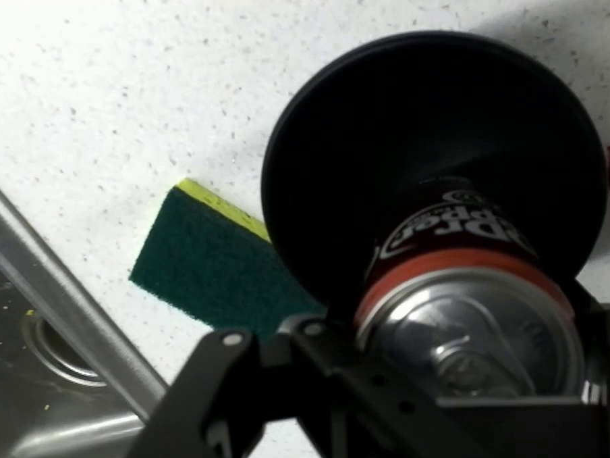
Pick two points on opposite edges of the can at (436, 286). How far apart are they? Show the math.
Real size ~ 5.1 cm
Endpoints: (365, 285), (559, 288)
Apparent size = sqrt((559 - 365)**2 + (288 - 285)**2) = 194 px
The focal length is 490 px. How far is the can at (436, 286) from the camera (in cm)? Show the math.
Distance = focal length * real size / apparent size = 490 * 5.1 / 194 = 12.9 cm
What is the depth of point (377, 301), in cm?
12.9
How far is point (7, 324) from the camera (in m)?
0.46
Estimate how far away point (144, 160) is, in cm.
25.3
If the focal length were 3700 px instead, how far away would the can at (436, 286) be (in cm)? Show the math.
Distance = focal length * real size / apparent size = 3700 * 5.1 / 194 = 97.3 cm
